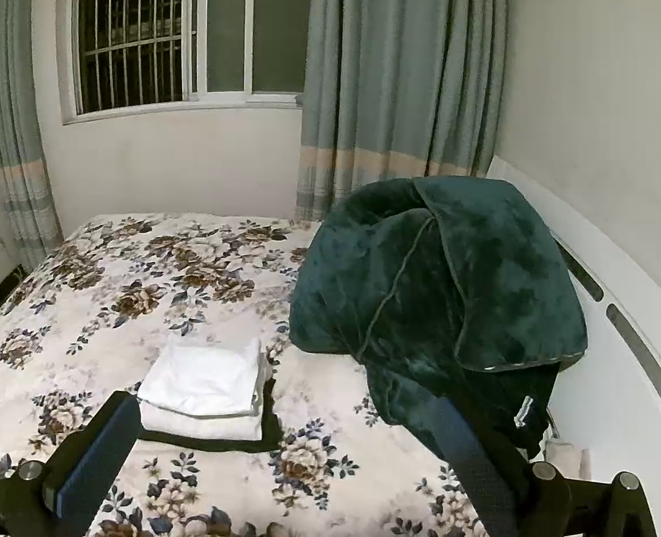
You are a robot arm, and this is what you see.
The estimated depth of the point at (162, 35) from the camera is 121 centimeters.
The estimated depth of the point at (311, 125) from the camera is 124 centimeters.
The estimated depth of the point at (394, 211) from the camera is 95 centimeters.
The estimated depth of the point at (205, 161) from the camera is 137 centimeters.
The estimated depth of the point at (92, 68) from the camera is 124 centimeters.
